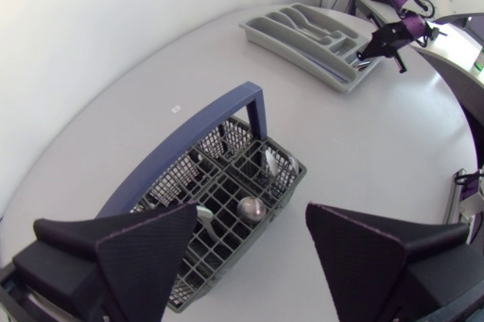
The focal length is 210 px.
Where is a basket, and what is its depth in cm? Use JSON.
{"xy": [215, 174], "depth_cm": 24.1}
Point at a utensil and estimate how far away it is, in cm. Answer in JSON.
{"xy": [250, 207], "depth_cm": 19.9}
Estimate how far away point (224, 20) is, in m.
0.65
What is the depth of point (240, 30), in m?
0.61
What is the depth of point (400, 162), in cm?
36.9
